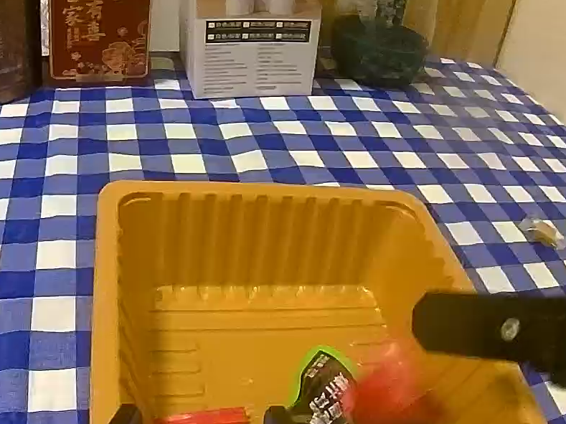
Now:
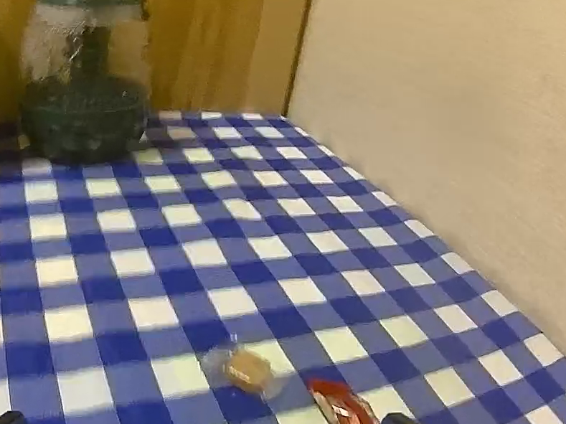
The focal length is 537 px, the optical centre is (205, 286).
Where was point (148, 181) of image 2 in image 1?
[433, 107]
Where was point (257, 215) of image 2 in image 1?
[511, 141]
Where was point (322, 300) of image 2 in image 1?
[565, 201]
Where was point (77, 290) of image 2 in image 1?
[429, 174]
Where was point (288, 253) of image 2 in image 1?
[537, 169]
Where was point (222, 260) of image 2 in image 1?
[503, 167]
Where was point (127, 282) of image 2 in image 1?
[456, 173]
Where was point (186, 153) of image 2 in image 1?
[445, 89]
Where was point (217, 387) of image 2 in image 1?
[530, 241]
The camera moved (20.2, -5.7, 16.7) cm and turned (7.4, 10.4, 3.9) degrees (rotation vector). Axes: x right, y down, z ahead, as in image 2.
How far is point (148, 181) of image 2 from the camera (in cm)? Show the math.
In image 1: (433, 107)
Lens distortion: too large to triangulate
Depth ≈ 47.1 cm
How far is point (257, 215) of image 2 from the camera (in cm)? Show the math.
In image 1: (511, 141)
Lens distortion: too large to triangulate
Depth ≈ 45.0 cm
